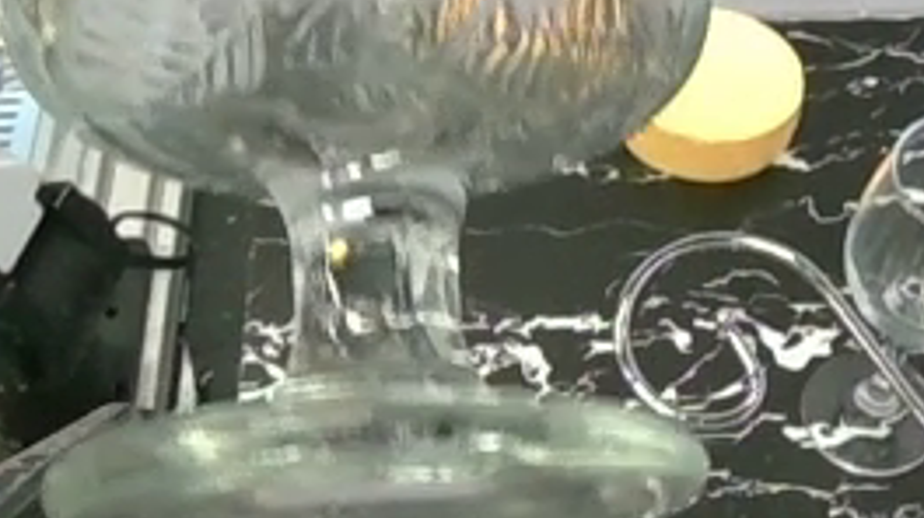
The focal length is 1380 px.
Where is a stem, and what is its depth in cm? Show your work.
Location: (372, 232)
Edges: (294, 272), (455, 268)
Span in pixels = √((455 - 294)² + (272 - 268)²) = 161 px
Physical span ≈ 1.4 cm
Distance = focal length · physical span / span in pixels = 1380 · 1.4 / 161 = 12.0 cm
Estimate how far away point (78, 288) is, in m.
0.596
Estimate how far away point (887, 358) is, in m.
0.674
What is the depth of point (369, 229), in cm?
12.1
